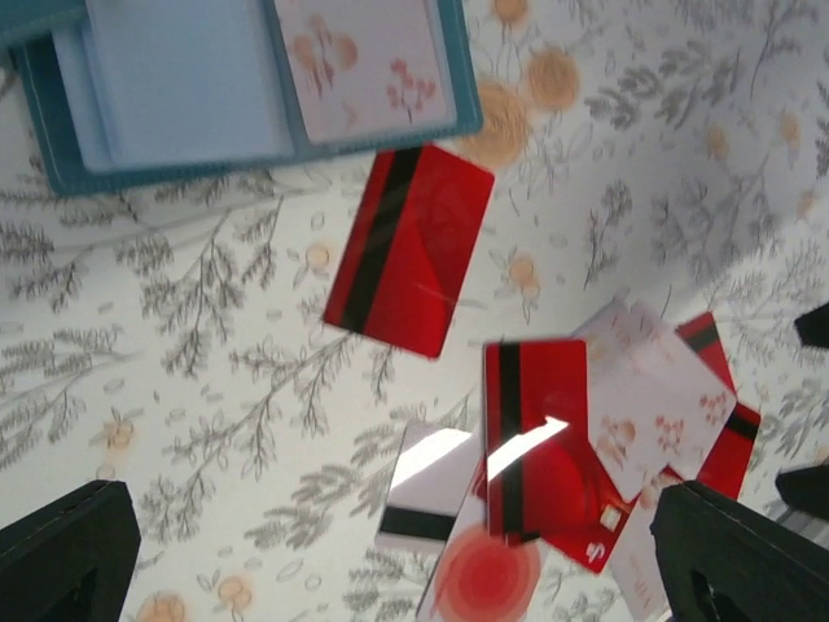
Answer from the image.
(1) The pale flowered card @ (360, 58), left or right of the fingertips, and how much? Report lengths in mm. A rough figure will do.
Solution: left by 14
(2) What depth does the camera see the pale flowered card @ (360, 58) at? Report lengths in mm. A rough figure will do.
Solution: 207
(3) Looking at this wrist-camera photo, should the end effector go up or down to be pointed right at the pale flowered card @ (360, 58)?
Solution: up
